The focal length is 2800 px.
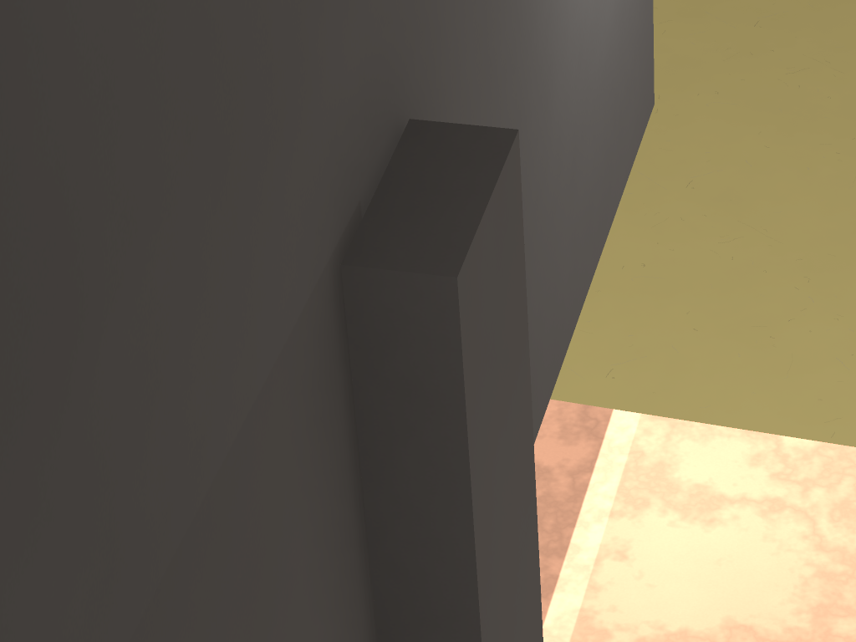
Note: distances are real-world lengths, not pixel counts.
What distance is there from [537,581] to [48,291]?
0.953 ft

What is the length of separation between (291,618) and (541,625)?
141 mm

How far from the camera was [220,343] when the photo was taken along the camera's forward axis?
514 millimetres

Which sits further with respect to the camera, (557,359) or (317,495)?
(557,359)

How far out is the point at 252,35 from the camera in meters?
0.51

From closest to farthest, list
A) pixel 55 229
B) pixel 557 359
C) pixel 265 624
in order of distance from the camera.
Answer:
pixel 55 229 → pixel 265 624 → pixel 557 359

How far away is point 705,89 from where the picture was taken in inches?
97.64

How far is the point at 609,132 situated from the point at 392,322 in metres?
0.30

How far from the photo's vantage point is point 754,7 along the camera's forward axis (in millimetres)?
2582

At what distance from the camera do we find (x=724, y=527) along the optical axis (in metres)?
0.93

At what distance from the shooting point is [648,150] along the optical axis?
7.906 feet

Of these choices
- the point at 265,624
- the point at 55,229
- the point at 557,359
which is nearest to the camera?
the point at 55,229

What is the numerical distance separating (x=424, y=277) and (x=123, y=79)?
140 mm

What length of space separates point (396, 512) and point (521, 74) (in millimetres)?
161

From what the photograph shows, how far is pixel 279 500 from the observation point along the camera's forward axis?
563 millimetres

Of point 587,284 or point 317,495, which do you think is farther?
point 587,284

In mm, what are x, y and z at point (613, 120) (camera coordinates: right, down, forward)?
(58, -62, 873)

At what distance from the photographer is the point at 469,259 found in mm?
584

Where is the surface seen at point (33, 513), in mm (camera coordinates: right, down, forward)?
(-61, 30, 433)

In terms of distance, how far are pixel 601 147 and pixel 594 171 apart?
1.0cm

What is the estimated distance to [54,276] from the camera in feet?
1.41

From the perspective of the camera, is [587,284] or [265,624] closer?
[265,624]

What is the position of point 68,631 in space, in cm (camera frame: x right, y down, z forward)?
(-5.8, 5.0, 45.4)
